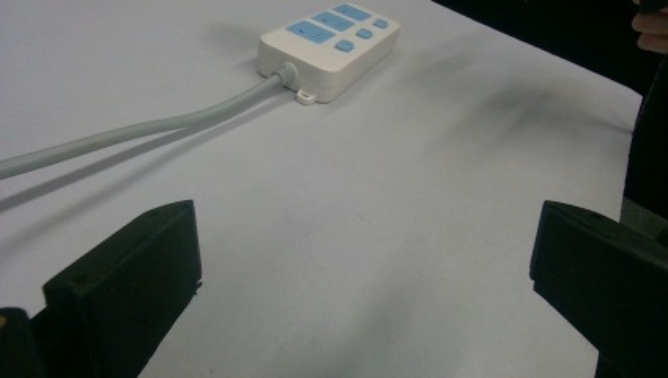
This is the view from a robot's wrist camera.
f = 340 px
### Which is nearer to the camera, would you say: point x=117, y=140 or point x=456, y=194?
point x=117, y=140

### Which is further into the scene, point x=326, y=192 or the power strip at pixel x=330, y=46?
power strip at pixel x=330, y=46

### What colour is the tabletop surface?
White or light grey

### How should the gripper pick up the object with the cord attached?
By its body, without pulling the cord

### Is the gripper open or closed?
The gripper is open.

### What's the camera's distance to point x=29, y=279? I need it in centimeters. Just the number.
13.5

### Looking at this photo, is point x=604, y=207 farther from the camera than point x=10, y=145? Write 1 for yes and 0 for no.
1

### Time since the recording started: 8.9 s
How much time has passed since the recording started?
8.9 seconds

